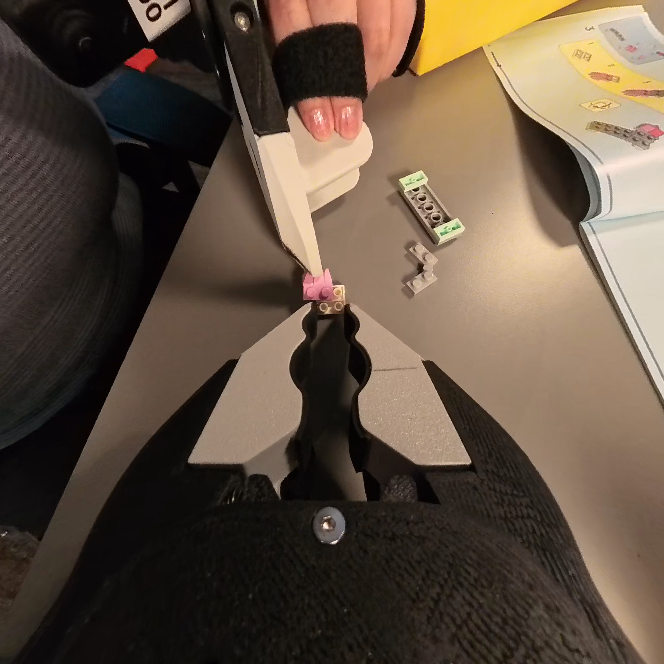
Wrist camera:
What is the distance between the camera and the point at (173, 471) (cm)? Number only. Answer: 6.3
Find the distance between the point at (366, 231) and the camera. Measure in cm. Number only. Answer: 17.1
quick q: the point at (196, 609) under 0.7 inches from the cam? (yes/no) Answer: no
